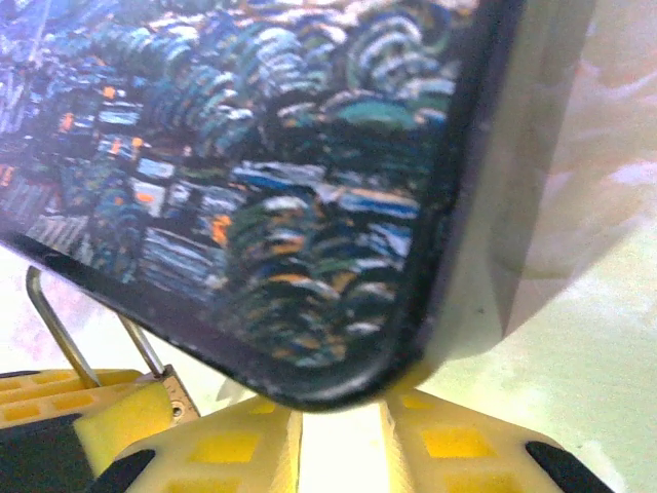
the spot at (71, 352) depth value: 12.9 centimetres
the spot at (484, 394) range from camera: 10.8 centimetres
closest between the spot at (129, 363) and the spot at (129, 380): the spot at (129, 380)
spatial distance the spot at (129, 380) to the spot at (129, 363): 5.2 centimetres
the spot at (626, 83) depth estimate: 10.6 centimetres
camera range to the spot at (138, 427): 12.1 centimetres
